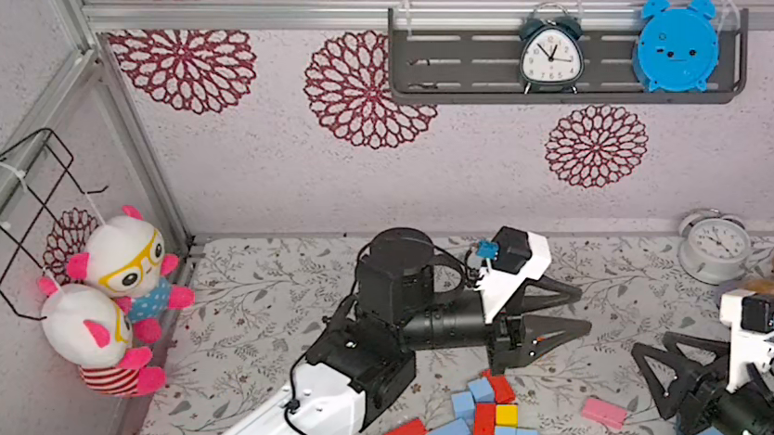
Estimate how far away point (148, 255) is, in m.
0.971
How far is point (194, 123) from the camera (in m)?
1.096
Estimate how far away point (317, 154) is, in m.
1.144
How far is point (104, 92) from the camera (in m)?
1.018
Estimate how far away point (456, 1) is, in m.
0.941
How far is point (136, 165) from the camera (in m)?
1.117
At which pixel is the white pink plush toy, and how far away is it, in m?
(85, 326), 0.842 m
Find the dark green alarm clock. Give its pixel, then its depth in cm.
(551, 57), 92.0 cm
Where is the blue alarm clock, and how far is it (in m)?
(677, 50), 0.917 m
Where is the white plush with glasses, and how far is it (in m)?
(126, 256), 0.954 m
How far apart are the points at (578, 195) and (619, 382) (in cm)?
36.6
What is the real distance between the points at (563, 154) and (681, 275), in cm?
29.0
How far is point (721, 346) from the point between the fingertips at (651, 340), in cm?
7.1
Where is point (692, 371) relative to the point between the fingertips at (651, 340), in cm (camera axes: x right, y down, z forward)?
1.7, 2.4, -8.7
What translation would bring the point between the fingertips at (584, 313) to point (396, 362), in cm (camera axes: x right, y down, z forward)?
-17.9, 4.3, -8.0
